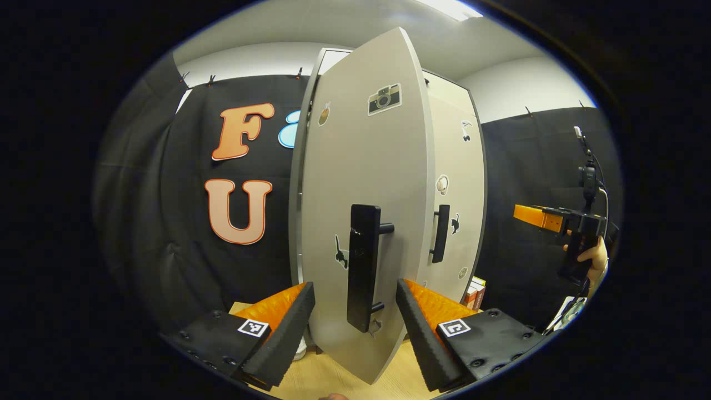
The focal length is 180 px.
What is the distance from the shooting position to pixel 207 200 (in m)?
0.689

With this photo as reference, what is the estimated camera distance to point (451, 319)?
7.1cm

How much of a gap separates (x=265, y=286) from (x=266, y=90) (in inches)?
50.44

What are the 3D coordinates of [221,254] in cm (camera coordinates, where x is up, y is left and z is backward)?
(-32.3, 72.8, -72.9)

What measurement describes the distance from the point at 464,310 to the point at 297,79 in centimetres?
123.5

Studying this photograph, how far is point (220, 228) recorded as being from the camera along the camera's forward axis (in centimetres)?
72.7

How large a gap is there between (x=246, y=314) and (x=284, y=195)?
797 mm

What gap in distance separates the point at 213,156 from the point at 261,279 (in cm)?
79.8

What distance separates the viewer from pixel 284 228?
2.709ft

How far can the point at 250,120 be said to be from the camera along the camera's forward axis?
72.4 centimetres

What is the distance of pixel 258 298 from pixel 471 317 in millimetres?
1144

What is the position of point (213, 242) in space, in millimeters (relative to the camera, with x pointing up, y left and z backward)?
(-245, 765, -711)

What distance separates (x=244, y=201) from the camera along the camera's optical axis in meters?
0.756

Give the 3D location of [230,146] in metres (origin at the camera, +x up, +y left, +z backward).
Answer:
(0.330, 0.645, -0.713)

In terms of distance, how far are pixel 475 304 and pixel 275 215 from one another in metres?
0.967

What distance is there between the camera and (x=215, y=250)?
2.352 ft

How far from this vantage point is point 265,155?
30.27 inches

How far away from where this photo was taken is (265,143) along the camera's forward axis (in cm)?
76.2
